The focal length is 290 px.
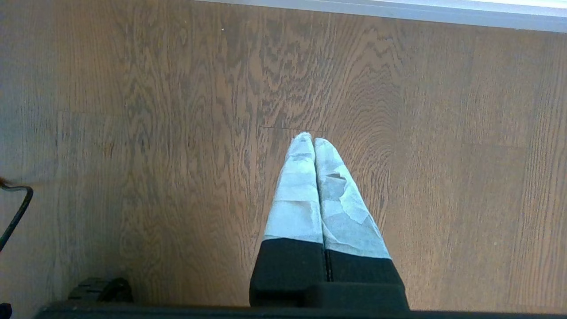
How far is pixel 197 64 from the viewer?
540mm

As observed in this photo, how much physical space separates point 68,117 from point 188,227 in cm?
31.5

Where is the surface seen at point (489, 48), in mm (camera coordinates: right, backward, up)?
(396, -547, 218)

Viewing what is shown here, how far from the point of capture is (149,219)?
1.870 feet

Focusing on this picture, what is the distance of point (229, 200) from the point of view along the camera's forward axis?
568mm

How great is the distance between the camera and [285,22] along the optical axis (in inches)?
20.99

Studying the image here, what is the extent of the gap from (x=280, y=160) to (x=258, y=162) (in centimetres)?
4.5

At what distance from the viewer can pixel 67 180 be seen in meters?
0.560

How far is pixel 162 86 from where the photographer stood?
0.543 m

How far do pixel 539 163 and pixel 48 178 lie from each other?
98.9 cm

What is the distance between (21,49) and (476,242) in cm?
97.6

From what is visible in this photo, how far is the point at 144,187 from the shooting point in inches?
22.17

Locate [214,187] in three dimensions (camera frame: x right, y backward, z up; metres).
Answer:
(-0.141, -0.565, -0.053)

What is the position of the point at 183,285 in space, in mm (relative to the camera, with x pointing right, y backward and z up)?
(-210, -585, -256)

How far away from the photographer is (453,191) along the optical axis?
0.577 meters

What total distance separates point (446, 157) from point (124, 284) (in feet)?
2.265

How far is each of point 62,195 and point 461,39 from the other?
2.762 ft

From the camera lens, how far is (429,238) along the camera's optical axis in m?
0.585
